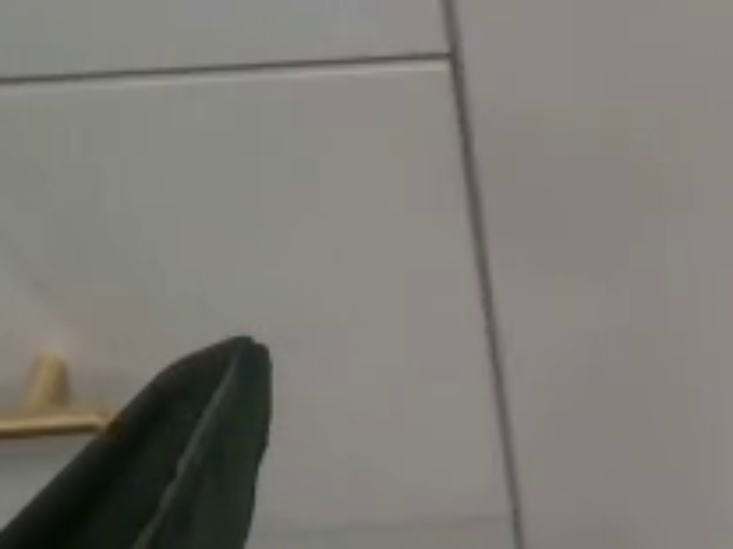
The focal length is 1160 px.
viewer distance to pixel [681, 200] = 39.1cm
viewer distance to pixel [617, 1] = 34.1cm
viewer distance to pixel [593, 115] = 37.0cm
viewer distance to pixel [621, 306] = 42.9cm
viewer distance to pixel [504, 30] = 35.1cm
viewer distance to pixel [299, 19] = 35.4cm
